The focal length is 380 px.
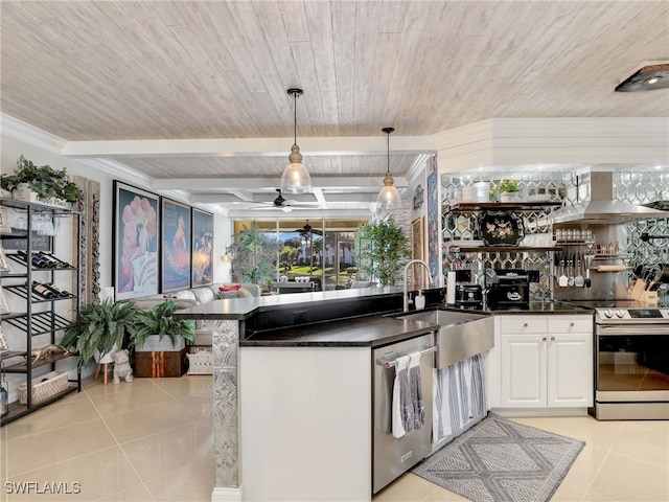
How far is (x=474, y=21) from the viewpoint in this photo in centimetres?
210

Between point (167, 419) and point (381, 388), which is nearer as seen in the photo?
point (381, 388)

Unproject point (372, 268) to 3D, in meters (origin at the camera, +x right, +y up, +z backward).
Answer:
(0.76, -0.35, -7.59)

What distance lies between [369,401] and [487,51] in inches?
89.2

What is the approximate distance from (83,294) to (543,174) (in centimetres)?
536

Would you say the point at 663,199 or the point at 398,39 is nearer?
the point at 398,39

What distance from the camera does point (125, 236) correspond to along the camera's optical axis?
5.30m

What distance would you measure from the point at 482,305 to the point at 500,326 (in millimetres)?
349

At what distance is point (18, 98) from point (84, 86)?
70cm

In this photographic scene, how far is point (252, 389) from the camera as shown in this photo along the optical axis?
6.84ft

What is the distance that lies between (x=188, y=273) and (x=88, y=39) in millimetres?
5582

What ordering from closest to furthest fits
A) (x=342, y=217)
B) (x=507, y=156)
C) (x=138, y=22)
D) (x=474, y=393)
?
1. (x=138, y=22)
2. (x=474, y=393)
3. (x=507, y=156)
4. (x=342, y=217)

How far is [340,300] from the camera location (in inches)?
110

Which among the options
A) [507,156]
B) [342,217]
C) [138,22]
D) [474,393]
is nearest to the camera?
[138,22]

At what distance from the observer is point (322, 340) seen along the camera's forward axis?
6.94 feet

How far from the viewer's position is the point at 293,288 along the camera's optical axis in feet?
28.8

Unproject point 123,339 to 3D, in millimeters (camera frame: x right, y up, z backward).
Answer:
(-2500, -1048, -4492)

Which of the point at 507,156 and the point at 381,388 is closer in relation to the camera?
the point at 381,388

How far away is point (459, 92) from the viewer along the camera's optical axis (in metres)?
3.01

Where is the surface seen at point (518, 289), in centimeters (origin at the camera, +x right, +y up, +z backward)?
(180, -37, -370)

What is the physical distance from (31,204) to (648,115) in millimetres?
5683

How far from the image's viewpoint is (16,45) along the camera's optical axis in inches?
90.9

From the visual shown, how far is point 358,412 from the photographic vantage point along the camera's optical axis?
6.84 feet
